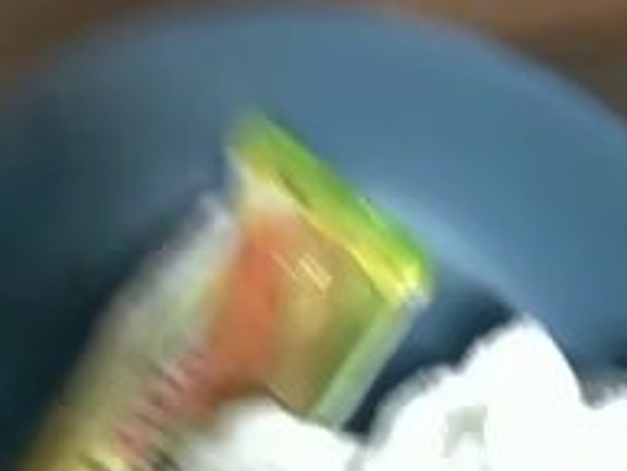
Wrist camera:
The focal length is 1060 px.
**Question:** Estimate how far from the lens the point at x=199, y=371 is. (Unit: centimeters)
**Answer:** roughly 22.4 cm

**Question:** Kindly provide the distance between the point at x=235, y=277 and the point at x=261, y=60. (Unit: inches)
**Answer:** roughly 1.9 in

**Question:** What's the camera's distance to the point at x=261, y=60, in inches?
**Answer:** roughly 8.9 in

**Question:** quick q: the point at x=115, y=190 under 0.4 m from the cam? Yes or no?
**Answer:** yes

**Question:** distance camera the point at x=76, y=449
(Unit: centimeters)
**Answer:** roughly 21.0 cm

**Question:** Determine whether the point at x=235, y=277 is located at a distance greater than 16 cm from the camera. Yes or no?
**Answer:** yes

